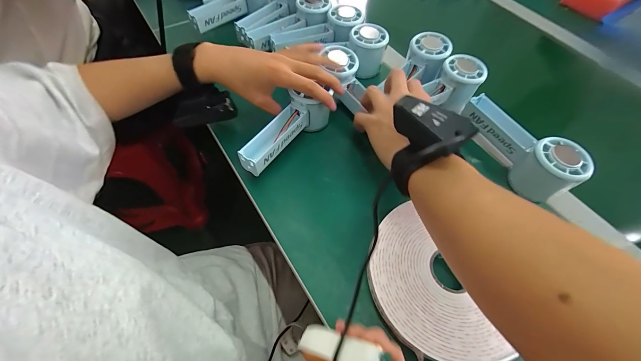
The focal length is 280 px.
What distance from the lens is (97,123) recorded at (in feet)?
1.05

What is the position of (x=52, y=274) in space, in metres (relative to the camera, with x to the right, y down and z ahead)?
(-0.169, 0.059, 0.173)

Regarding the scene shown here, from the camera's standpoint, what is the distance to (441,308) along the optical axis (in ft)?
0.83

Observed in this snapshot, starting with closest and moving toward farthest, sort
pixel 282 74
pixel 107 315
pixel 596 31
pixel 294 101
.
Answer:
pixel 107 315 < pixel 282 74 < pixel 294 101 < pixel 596 31

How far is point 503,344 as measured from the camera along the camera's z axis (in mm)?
239

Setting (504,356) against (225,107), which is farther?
(225,107)

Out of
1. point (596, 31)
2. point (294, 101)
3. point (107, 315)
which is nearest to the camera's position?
point (107, 315)

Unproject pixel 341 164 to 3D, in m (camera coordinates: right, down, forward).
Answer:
(0.028, -0.020, 0.355)

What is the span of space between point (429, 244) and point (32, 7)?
0.68 meters

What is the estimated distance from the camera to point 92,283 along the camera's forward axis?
0.620ft

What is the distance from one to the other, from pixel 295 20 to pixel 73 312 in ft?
1.51

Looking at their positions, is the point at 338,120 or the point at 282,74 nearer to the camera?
the point at 282,74

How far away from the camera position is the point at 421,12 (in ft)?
2.63

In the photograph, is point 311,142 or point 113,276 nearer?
point 113,276

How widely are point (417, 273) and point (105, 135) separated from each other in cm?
39.0

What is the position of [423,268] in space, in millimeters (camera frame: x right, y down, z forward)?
(102, 87, 271)

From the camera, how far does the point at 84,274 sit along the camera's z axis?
0.19m

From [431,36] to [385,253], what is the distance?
328 mm

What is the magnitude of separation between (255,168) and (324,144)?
0.341 ft

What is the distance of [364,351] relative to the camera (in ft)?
0.64

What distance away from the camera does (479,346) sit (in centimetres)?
23.8

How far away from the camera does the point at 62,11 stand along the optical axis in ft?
1.54

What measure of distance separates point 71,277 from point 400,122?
0.889 feet
